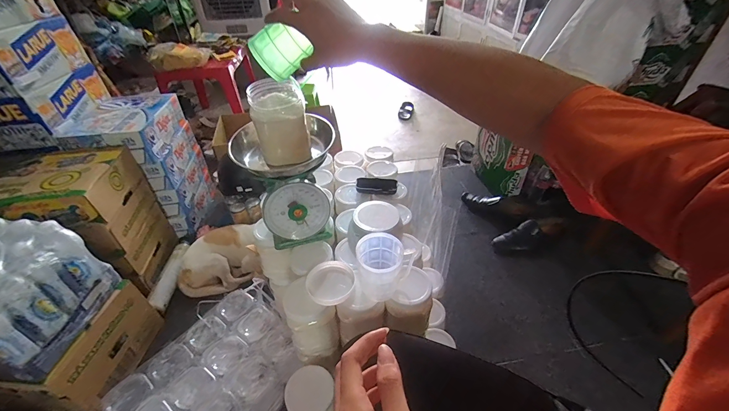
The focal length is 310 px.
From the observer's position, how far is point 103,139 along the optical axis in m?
1.002

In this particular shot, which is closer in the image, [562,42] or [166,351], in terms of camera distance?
[166,351]

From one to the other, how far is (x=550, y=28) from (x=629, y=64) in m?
0.291

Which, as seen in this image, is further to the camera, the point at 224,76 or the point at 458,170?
the point at 224,76

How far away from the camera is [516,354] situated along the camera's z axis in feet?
3.047

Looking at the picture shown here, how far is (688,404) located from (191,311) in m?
1.203

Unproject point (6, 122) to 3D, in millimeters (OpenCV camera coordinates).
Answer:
(-1069, -247, 933)

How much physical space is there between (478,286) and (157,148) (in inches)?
48.09

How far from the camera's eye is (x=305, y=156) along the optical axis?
2.045 ft

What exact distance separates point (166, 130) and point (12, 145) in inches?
16.40

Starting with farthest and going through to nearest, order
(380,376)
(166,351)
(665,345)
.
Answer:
(665,345) → (166,351) → (380,376)

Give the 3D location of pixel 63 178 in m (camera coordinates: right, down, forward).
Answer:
(-0.837, -0.076, 0.869)

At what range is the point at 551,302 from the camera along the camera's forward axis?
1.055 metres

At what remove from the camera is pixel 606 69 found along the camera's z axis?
41.09 inches

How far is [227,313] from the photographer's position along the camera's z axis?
871mm

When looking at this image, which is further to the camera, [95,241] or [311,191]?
[95,241]

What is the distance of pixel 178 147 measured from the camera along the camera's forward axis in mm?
1255

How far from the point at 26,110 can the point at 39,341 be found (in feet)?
2.263

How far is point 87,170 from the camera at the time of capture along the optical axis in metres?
0.896

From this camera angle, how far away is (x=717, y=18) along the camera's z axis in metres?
1.296

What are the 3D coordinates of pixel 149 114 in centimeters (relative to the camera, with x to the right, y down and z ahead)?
(-76.2, -32.3, 110.7)

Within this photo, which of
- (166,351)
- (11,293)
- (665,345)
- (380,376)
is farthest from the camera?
(665,345)

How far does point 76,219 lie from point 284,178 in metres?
0.664
